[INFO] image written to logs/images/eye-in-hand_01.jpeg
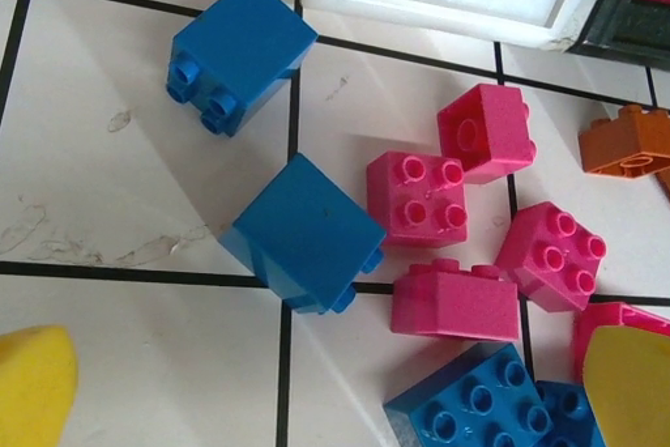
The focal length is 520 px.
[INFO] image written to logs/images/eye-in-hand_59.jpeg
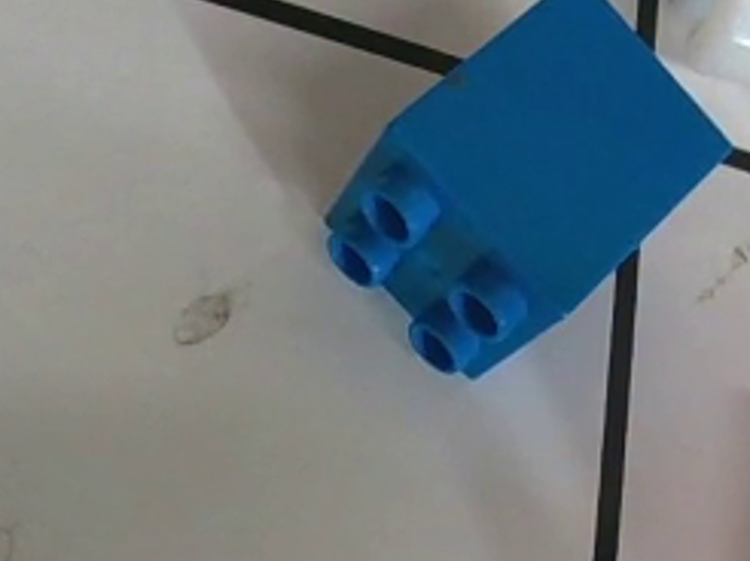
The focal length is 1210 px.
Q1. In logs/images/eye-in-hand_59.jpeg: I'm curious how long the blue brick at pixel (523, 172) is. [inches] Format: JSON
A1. {"answer_in": 1.9}

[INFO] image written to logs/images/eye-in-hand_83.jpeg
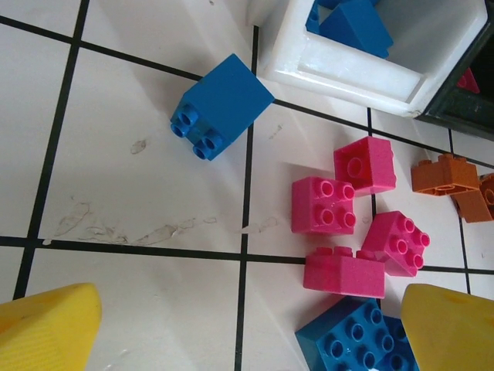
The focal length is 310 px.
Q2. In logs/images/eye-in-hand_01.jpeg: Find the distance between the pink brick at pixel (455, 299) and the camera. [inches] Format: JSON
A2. {"answer_in": 6.5}

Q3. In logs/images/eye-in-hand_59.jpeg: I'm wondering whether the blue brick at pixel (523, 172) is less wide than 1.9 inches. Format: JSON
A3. {"answer": true}

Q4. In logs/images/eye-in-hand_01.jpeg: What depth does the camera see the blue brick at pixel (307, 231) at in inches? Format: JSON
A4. {"answer_in": 6.1}

